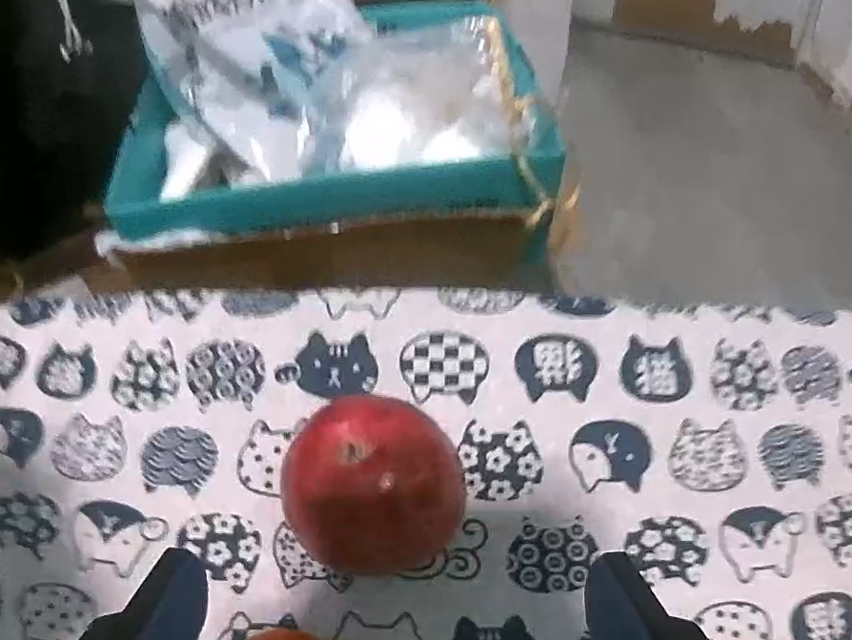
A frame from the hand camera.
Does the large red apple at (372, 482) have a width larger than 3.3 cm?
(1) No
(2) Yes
2
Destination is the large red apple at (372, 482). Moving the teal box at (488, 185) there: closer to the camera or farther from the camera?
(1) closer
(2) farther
1
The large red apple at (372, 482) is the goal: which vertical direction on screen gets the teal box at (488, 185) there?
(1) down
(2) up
1
